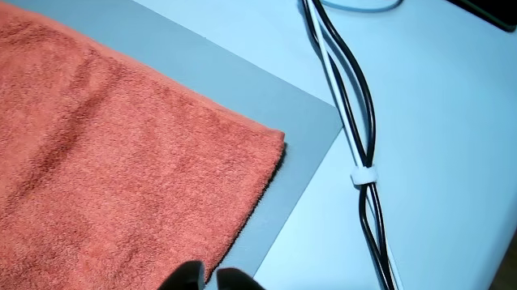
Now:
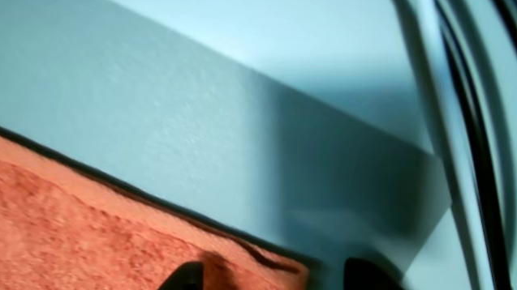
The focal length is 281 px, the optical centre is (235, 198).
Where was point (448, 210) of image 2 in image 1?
[342, 130]
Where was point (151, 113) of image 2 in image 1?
[230, 84]
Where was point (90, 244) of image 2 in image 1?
[199, 127]
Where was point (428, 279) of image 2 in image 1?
[335, 158]
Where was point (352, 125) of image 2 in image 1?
[305, 95]
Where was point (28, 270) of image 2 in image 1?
[169, 136]
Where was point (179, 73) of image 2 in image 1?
[243, 72]
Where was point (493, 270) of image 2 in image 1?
[358, 147]
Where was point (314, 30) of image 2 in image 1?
[292, 63]
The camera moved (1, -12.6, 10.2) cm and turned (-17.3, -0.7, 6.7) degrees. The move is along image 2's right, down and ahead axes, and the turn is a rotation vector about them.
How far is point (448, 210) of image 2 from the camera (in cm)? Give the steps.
In image 1: (342, 130)
Lens distortion: small
With the camera's turn undone = (342, 130) rotated by (17.3, 0.7, -6.7) degrees = (346, 14)
Shift in y = 14 - 210 = -196 px
Pixels from centre = 14 - 198 = -184 px
Depth = (focal length * move down - pixels from centre * move ahead) / shift = (281 * (-12.6) - (-184) * 10.2) / (-196) = (-3540.6 - (-1876.8)) / (-196) = -1663.8 / (-196) = 8.5 cm
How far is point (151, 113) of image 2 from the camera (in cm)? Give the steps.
In image 1: (230, 84)
Lens distortion: small
With the camera's turn undone = (230, 84) rotated by (17.3, 0.7, -6.7) degrees = (211, -31)
Shift in y = -31 - 113 = -144 px
Pixels from centre = -31 - 198 = -229 px
Depth = (focal length * move down - pixels from centre * move ahead) / shift = (281 * (-12.6) - (-229) * 10.2) / (-144) = (-3540.6 - (-2335.8)) / (-144) = -1204.8 / (-144) = 8.4 cm
